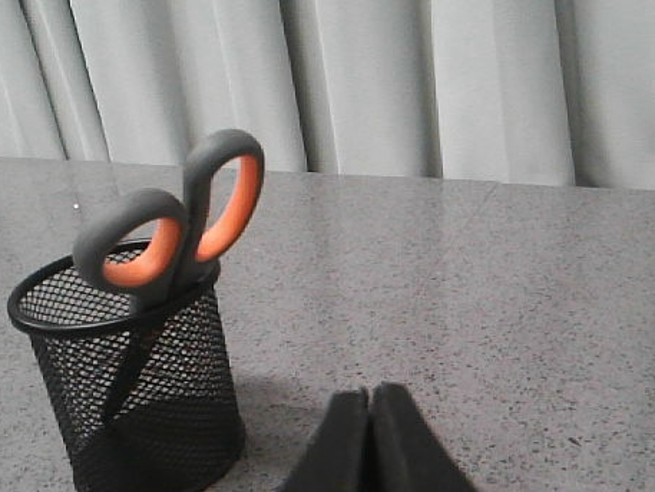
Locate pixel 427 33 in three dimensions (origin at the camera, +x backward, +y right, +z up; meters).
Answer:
(-0.696, 0.100, 0.211)

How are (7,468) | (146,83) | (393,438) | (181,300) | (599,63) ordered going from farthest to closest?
(146,83) → (599,63) → (7,468) → (181,300) → (393,438)

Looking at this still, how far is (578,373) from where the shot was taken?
14.67 inches

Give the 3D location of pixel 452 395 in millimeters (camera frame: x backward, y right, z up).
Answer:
(-370, 67, -80)

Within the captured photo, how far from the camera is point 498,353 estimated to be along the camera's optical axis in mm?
401

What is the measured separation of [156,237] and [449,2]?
47.2 centimetres

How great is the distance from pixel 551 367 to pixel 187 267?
0.21 meters

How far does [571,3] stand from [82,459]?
21.00 inches

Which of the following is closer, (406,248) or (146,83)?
(406,248)

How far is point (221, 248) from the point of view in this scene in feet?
0.96

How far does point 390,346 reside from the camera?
422mm

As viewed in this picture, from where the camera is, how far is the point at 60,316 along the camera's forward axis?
327 millimetres

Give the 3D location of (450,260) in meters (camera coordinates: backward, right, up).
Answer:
(-0.525, 0.093, -0.011)

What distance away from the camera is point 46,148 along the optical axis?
0.93 m

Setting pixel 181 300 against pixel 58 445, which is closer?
pixel 181 300

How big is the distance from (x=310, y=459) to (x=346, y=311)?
380mm

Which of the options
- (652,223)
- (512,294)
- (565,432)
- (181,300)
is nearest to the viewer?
(181,300)

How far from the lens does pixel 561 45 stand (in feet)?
2.06

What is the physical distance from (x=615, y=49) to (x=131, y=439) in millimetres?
515

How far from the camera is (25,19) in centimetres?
87.0

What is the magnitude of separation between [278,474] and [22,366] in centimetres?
20.9

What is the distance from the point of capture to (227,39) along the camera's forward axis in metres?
0.74

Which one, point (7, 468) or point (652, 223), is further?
point (652, 223)
